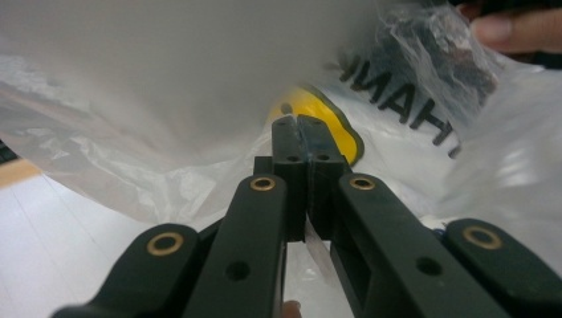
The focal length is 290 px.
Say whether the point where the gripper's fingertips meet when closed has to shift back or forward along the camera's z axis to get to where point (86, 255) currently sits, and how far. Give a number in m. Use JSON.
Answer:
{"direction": "forward", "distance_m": 0.126}

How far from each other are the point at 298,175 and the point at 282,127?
0.099 feet

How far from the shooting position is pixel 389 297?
5.4 centimetres

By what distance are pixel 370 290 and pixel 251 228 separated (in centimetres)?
2.9

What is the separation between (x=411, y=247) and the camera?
0.057 metres

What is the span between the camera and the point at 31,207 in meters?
0.281

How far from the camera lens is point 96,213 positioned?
0.892 ft

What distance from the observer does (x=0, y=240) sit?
24.7cm

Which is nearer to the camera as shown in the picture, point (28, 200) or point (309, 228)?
point (309, 228)

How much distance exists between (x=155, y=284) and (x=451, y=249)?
5.9 centimetres

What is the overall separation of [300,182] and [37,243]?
27.3 cm

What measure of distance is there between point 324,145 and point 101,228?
0.816 ft

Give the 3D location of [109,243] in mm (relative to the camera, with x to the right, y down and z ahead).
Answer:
(-147, 71, 243)

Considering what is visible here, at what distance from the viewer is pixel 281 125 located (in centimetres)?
11.5

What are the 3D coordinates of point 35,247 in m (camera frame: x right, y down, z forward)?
(-0.208, 0.074, 0.241)

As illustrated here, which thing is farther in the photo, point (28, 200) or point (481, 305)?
point (28, 200)

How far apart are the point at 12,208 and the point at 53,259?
96mm

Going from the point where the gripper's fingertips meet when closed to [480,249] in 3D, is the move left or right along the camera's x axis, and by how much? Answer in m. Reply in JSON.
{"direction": "right", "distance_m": 0.036}

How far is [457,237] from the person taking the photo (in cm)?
6.1

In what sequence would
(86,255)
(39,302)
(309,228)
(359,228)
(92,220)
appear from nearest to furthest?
(359,228), (309,228), (39,302), (86,255), (92,220)

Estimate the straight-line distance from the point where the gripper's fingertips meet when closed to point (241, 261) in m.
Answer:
0.060

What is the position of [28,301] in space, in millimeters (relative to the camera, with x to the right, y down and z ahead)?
(-179, 100, 202)

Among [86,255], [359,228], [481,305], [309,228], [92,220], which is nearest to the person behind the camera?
[481,305]

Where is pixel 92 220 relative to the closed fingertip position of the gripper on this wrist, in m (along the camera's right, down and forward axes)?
(-0.181, 0.061, 0.158)

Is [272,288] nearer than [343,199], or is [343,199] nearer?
[272,288]

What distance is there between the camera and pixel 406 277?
0.050 m

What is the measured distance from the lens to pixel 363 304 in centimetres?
6.9
